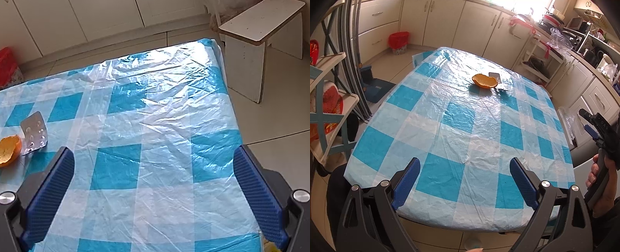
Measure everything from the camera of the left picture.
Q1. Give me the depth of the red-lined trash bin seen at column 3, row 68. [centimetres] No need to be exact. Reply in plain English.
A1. Maybe 125 centimeters.

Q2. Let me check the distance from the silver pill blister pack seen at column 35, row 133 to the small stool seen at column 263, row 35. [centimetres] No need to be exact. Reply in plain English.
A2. My estimate is 64 centimeters.

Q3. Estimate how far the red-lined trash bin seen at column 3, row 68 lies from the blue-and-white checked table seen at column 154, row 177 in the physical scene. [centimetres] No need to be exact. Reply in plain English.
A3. Around 146 centimeters, point to point.

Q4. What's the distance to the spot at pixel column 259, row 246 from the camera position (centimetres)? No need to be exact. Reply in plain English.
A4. Roughly 16 centimeters.

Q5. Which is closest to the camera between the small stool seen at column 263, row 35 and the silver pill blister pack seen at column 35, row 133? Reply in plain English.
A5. The silver pill blister pack is nearer the lens.

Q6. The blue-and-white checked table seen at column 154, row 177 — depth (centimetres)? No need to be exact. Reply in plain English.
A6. Maybe 23 centimeters.

